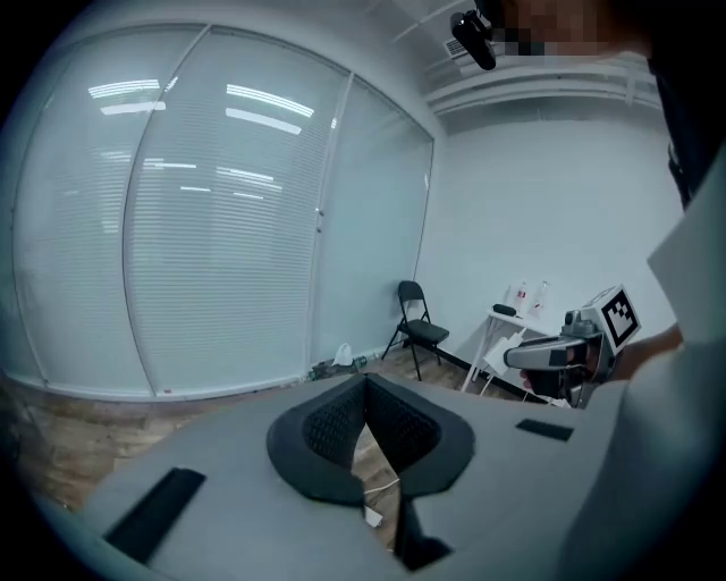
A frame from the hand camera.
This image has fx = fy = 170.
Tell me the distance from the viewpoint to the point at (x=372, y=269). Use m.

1.413

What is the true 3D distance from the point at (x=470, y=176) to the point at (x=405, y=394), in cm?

214.0

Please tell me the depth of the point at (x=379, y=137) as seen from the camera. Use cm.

110.8

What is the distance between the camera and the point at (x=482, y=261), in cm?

143.3

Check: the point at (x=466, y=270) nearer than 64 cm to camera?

No

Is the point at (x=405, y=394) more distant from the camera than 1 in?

Yes

